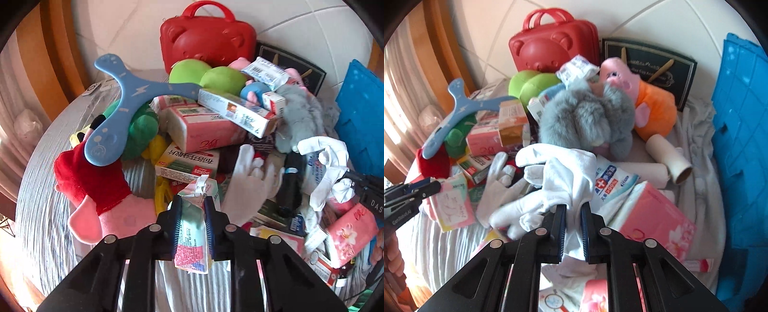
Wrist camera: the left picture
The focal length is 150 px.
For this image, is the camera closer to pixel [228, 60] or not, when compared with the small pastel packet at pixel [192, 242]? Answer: no
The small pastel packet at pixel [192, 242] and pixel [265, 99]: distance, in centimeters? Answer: About 22.7 centimeters.
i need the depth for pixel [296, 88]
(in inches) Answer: Estimated at 7.5 inches.
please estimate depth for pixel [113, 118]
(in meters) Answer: It's roughly 0.167 meters from the lens.
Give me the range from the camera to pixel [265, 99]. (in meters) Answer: It's 0.204 meters away.
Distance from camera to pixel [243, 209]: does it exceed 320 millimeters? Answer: no
